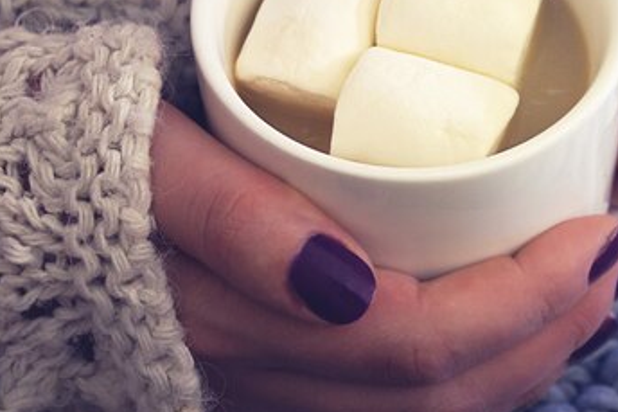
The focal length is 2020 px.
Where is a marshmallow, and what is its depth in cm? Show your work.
Position in the image: (417, 112)
Edges: (335, 110), (512, 114)
Span in pixels = √((512 - 335)² + (114 - 110)²) = 177 px
Actual span ≈ 3.3 cm
Depth = focal length × actual span / span in pixels = 2020 × 3.3 / 177 = 37.7 cm
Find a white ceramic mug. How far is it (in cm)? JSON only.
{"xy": [532, 166], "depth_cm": 37.2}
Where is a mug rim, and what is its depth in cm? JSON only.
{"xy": [378, 171], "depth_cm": 36.7}
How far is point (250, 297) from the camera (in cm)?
39.7
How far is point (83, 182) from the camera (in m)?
0.38
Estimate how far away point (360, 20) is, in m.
0.40
